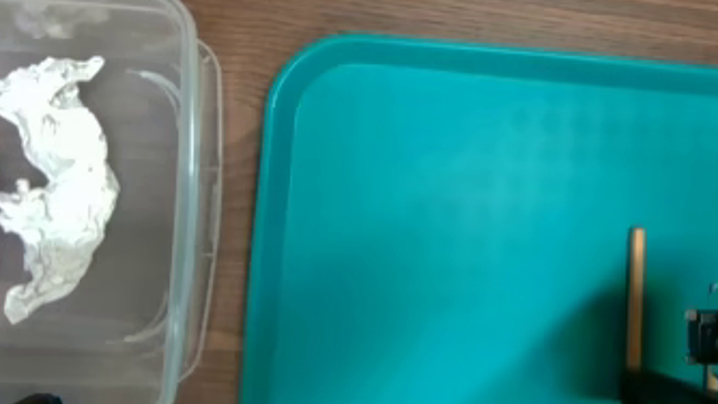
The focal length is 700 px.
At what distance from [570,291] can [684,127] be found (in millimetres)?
117

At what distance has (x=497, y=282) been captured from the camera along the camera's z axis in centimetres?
39.5

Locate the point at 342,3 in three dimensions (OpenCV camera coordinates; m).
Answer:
(-0.009, -0.113, 0.397)

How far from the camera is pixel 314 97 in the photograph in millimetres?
394

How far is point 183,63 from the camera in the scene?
29.4 centimetres

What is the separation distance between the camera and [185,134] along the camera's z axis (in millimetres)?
294

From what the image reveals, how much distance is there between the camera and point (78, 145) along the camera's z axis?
36.2cm

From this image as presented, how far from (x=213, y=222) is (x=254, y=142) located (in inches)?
1.94

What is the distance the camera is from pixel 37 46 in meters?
0.371

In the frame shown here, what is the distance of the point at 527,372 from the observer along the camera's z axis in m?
0.394

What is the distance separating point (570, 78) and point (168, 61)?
0.735 feet

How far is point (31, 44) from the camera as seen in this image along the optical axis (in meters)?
0.371

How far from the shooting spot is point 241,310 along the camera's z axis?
1.296 ft

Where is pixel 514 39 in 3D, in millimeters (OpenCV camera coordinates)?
(91, -94, 398)

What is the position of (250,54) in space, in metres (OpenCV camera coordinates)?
(-0.060, -0.083, 0.396)

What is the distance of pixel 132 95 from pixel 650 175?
11.66 inches

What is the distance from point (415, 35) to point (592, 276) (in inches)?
6.76

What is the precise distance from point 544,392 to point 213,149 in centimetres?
23.2
